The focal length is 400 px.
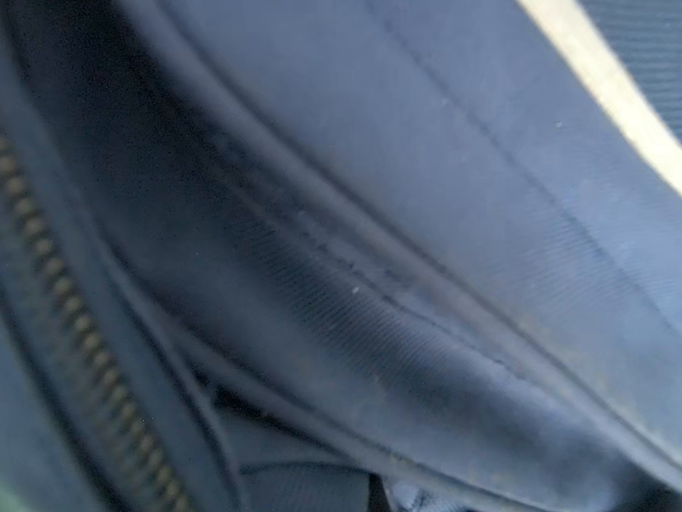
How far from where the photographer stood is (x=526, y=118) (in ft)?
0.21

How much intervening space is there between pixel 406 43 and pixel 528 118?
2.3 cm

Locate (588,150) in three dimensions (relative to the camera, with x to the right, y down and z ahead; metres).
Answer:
(0.043, -0.017, 0.069)

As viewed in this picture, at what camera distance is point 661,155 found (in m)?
0.08

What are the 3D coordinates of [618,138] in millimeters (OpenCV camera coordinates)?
(50, -20, 72)

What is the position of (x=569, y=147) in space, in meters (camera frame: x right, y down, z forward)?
(0.039, -0.017, 0.068)

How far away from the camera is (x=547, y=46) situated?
0.06 meters

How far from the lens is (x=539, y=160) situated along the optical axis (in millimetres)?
67

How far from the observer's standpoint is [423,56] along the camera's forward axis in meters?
0.06

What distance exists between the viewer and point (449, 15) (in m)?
0.06

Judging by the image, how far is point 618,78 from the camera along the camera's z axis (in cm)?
7.0

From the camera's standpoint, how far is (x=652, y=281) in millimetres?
84

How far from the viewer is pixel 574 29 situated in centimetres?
6.5
